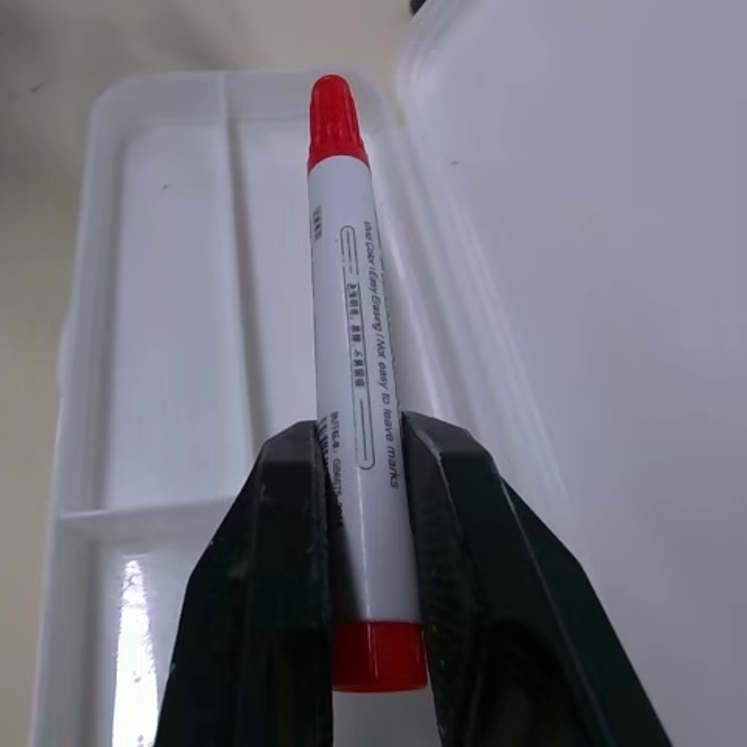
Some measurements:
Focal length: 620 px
How much distance separates the camera from the red marker, in cm? Roughly is fine. Answer in a sentence.
Answer:
The red marker sits about 9 centimeters away.
